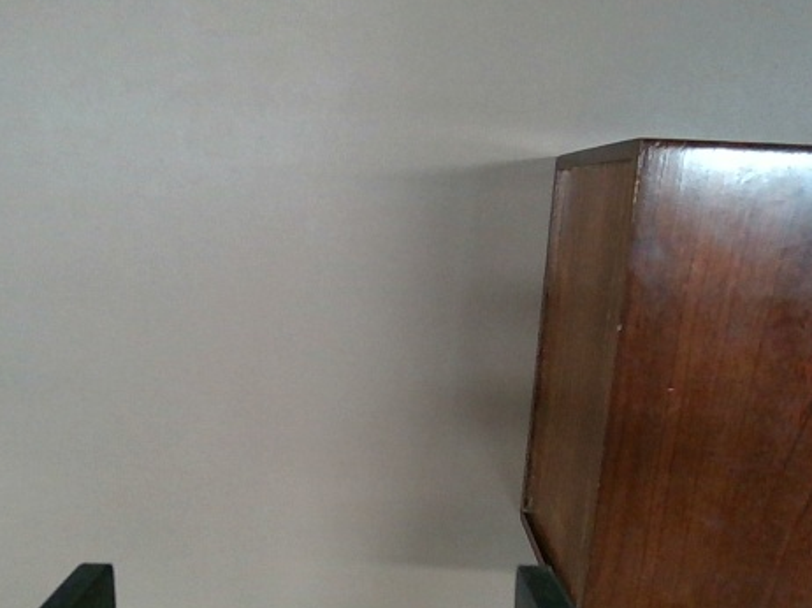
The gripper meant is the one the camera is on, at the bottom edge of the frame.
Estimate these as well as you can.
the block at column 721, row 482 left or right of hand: right
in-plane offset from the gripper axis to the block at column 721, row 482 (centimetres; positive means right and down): 24, 5
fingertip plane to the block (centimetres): 27
